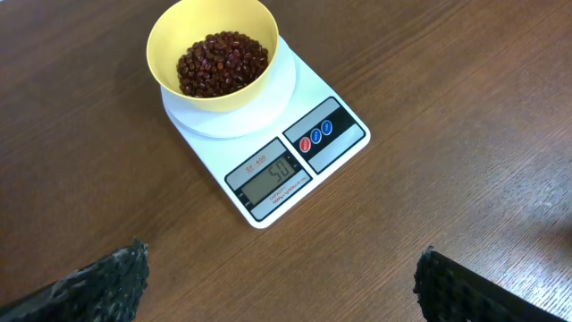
the scale at (x=271, y=172) → the bowl at (x=214, y=101) length (mm) = 87
the scale at (x=271, y=172) depth beyond the bowl at (x=214, y=101) (mm) = 44
distance between the point at (x=528, y=25) and the point at (x=57, y=284) (mm) = 492
